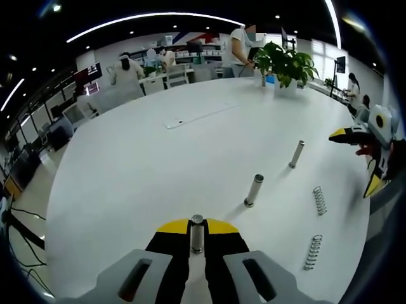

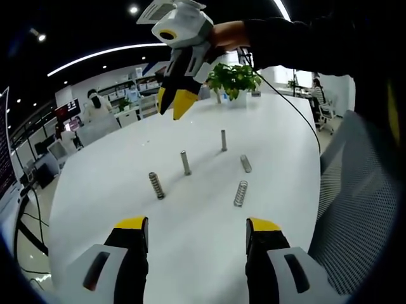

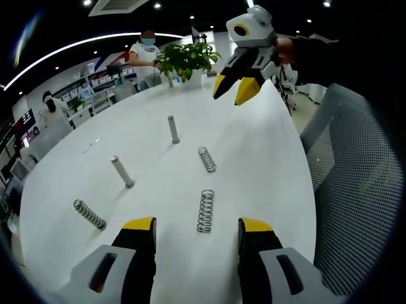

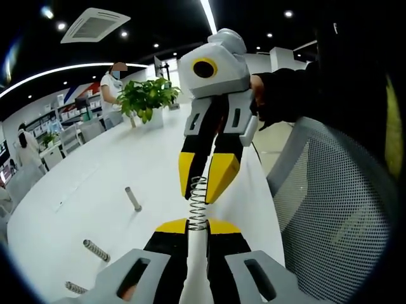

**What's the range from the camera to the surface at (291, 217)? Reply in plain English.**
The distance between the camera and the surface at (291, 217) comes out to 187 mm.

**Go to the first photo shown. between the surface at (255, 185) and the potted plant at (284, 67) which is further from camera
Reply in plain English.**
Comparing how far the surface at (255, 185) and the potted plant at (284, 67) are from the camera, the farther is the potted plant at (284, 67).

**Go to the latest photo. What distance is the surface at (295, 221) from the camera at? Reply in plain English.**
Looking through the camera, the surface at (295, 221) is about 172 mm away.

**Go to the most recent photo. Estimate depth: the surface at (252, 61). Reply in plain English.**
The distance between the lens and the surface at (252, 61) is 3732 mm.

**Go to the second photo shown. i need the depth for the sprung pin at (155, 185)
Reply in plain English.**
Relative to the camera, the sprung pin at (155, 185) sits at a depth of 226 mm.

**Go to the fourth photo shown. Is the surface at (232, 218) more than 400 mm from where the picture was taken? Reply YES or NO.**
NO

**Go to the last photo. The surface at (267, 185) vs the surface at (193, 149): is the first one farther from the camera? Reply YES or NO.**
YES

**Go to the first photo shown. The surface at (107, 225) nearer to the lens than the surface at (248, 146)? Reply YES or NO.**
YES

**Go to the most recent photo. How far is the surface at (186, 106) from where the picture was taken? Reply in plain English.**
The depth at the surface at (186, 106) is 1539 mm.

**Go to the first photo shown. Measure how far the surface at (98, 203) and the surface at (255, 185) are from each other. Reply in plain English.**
From the surface at (98, 203) to the surface at (255, 185) it is 269 mm.

